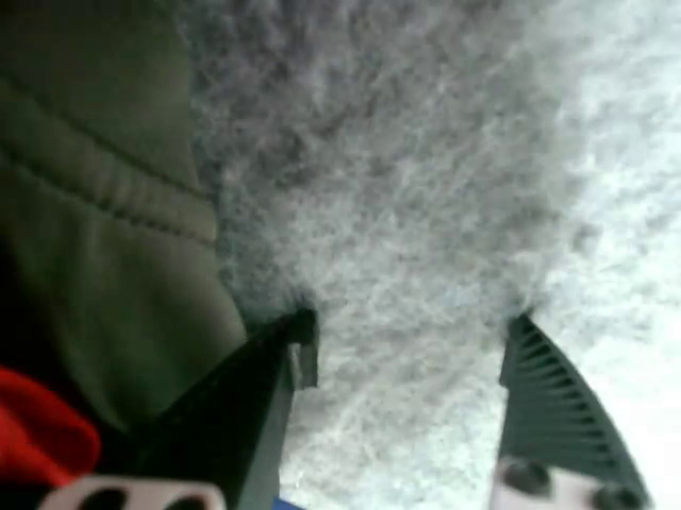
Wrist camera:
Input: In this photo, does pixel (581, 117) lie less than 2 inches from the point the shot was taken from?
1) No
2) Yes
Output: 1
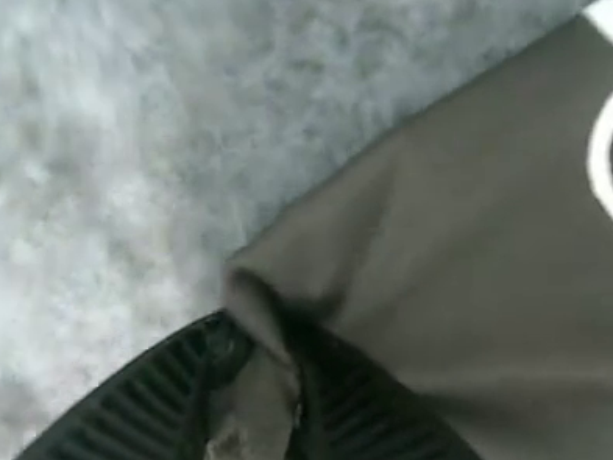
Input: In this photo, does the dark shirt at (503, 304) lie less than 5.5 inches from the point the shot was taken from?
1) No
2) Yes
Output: 2
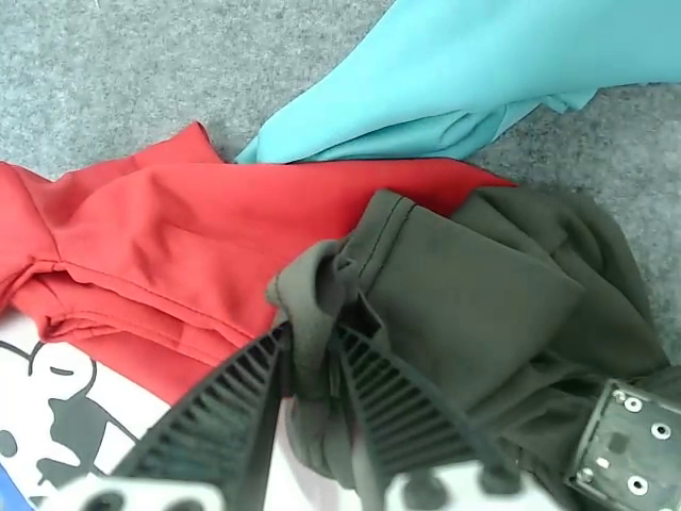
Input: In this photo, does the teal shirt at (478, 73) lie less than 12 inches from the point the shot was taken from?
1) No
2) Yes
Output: 2
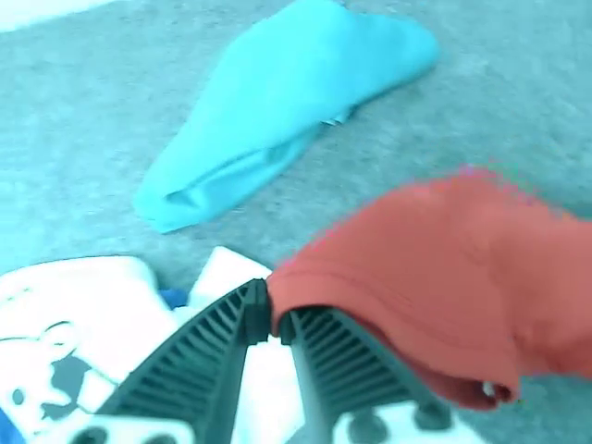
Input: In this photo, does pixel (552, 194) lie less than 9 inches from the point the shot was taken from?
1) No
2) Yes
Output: 1
